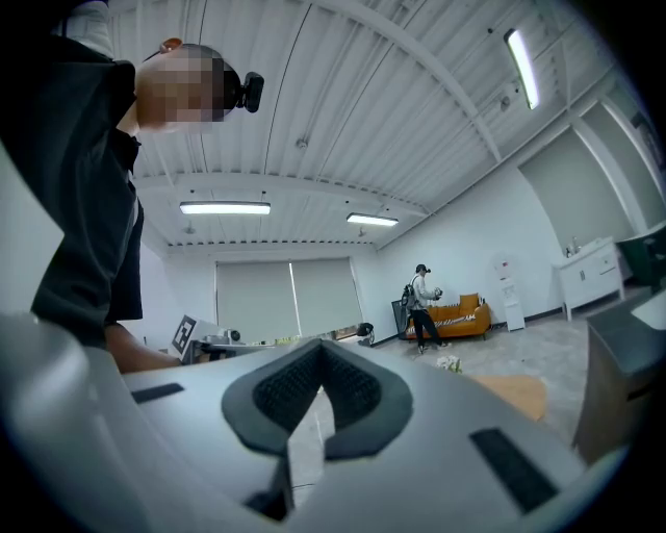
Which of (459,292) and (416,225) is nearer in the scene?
(459,292)

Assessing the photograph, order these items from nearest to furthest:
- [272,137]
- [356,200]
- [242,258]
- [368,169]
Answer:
1. [272,137]
2. [368,169]
3. [356,200]
4. [242,258]

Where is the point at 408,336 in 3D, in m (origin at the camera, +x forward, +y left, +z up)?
(3.351, -1.988, -1.717)

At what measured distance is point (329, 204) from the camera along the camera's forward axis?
2757 millimetres

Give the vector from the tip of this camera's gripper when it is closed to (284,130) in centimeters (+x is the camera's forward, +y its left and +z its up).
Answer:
(124.1, 43.5, 149.9)

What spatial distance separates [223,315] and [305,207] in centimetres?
287.8

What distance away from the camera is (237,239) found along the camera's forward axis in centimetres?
326.3

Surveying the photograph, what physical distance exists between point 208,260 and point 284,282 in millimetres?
1889

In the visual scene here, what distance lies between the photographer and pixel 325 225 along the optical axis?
344.7cm

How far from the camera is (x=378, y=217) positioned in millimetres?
2789

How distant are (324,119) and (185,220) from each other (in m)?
2.718

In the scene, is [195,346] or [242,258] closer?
[195,346]

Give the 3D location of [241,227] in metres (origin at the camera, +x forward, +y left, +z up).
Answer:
(2.855, 1.663, 0.758)

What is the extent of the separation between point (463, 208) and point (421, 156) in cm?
170.7

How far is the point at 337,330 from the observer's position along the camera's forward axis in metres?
3.910

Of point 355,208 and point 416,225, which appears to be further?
point 416,225

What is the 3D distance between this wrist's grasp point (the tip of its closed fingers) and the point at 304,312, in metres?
3.830

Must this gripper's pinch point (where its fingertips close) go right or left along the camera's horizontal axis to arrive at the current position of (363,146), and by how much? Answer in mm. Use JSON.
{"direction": "right", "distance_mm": 488}

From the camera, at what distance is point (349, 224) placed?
3.587m

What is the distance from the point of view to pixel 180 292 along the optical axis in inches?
105.71

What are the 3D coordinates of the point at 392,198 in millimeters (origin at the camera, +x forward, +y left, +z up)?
(2848, -1329, 1341)

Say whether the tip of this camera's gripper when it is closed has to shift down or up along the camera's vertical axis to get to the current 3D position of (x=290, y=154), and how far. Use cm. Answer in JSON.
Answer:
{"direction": "up", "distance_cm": 140.8}

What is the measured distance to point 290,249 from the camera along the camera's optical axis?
3876mm

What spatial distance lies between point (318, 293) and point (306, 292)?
334 millimetres

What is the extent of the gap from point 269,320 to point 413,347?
10.809 feet

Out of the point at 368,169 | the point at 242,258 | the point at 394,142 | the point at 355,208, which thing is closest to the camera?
the point at 394,142

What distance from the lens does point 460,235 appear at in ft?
9.001
